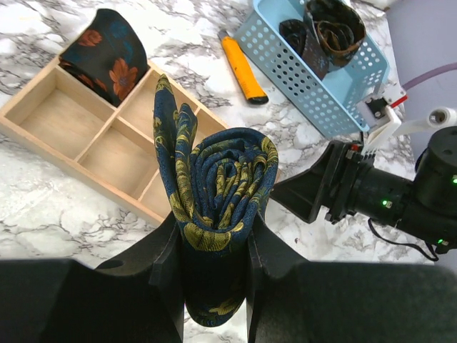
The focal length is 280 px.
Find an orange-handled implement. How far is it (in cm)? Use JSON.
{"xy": [254, 94], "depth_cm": 46.1}
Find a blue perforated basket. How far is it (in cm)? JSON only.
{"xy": [327, 101], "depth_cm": 48.3}
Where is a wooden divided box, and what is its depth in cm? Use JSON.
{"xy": [98, 142], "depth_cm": 34.7}
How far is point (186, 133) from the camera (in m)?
0.124
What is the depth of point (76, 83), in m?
0.300
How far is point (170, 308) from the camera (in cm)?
8.1
